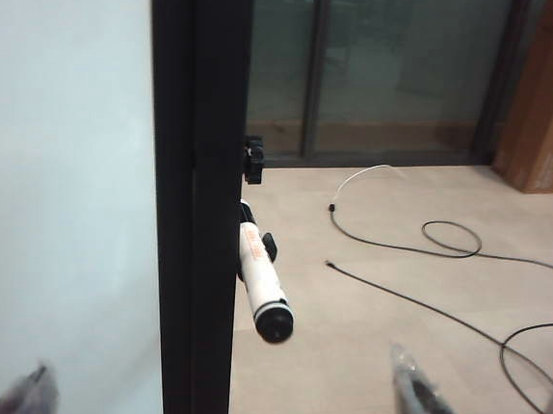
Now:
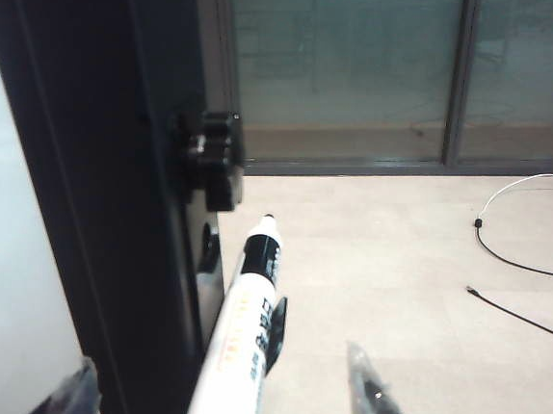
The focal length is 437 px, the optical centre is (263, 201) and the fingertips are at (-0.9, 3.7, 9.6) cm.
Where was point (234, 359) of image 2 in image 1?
[261, 256]
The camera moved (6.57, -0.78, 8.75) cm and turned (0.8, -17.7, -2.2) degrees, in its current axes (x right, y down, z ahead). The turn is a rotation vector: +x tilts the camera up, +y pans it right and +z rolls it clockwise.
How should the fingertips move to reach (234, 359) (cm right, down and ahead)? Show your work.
Match in image 1: (261, 256)
Lens distortion: small
Corrected for the turn = (261, 256) rotated by (-0.8, 17.7, 2.2) degrees = (398, 268)
Parallax in x = 398 − 234 = 164 px
Pixels from centre = 398 − 263 = 135 px
Depth = (focal length × move right − pixels from centre × move ahead) ÷ parallax = (437 × 6.57 − 135 × 8.75) ÷ 164 = (2871.09 − 1181.25) ÷ 164 = 1689.84 ÷ 164 = 10.3 cm
Right of the camera = (x − centre x) × depth ÷ focal length = (234 − 263) × 10.3 ÷ 437 = -0.7 cm
Down from the camera = (y − centre y) × depth ÷ focal length = (359 − 201) × 10.3 ÷ 437 = 3.7 cm
Offset = (right, down, depth) − fingertips = (-0.7, 3.7, 10.3) − (-0.9, 3.7, 9.6) = (0.2, 0.0, 0.7) cm
Would the fingertips close on that exact spot? maybe
